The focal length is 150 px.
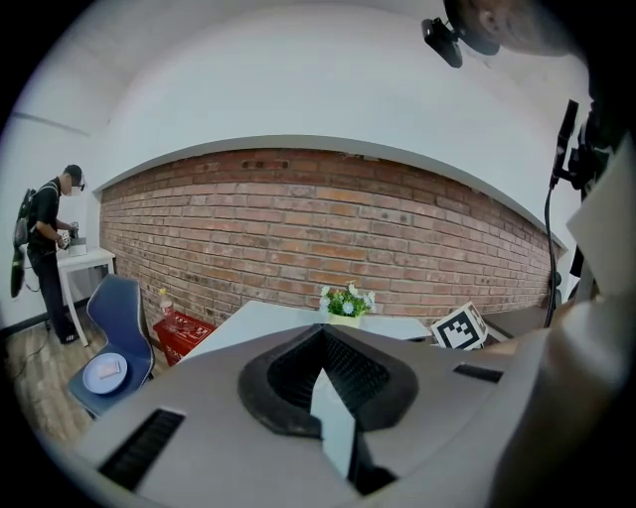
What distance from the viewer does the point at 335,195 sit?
58.6 centimetres

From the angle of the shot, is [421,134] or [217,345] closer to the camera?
[217,345]

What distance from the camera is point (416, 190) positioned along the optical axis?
1.833ft

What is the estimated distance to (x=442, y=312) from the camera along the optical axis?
610 millimetres

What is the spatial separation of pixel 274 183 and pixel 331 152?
0.275m

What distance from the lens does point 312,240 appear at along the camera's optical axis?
0.613m

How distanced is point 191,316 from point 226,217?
64.4 centimetres

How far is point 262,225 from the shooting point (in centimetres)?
61.9

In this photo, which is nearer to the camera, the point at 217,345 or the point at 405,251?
the point at 217,345

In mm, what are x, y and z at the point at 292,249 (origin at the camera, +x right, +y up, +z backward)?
(-103, 13, -622)

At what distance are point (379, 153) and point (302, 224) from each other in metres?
0.412

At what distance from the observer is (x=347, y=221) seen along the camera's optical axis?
0.596 metres

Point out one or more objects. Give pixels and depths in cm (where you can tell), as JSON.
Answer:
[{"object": "person", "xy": [45, 239]}, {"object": "flower pot", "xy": [346, 302], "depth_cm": 45.0}, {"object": "table", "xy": [258, 317], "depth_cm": 53.3}]

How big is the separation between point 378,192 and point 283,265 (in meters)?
0.502

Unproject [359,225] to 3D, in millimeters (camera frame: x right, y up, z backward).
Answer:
(171, 111, -594)

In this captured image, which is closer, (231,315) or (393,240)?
(393,240)

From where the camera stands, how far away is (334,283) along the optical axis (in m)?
0.626

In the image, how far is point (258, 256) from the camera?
25.00 inches
